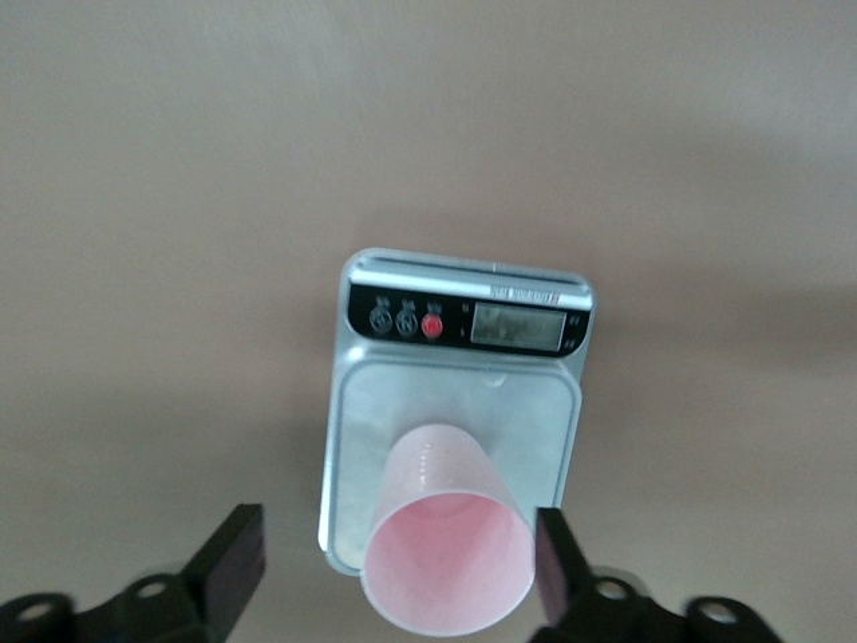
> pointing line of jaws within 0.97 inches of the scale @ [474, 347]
no
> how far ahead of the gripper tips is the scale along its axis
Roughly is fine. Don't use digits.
six inches
